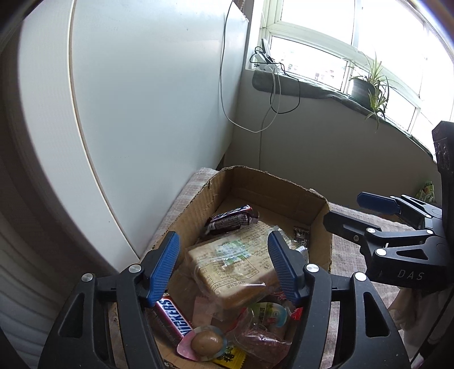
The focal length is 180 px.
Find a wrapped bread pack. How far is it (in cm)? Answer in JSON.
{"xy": [235, 270], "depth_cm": 15.5}
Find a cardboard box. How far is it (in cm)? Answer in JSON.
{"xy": [284, 186], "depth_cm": 25.5}
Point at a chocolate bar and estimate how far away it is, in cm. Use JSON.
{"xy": [231, 220], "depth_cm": 22.0}
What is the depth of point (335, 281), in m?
0.063
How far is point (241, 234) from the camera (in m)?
0.202
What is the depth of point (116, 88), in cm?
10.5
